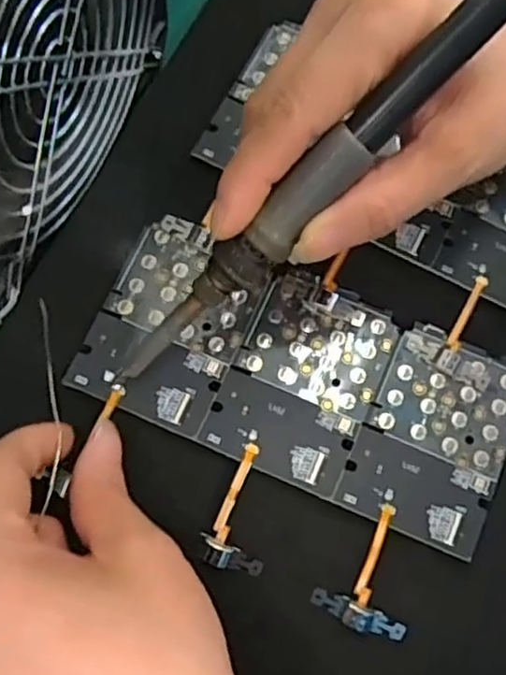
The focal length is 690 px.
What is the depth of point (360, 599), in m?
0.25
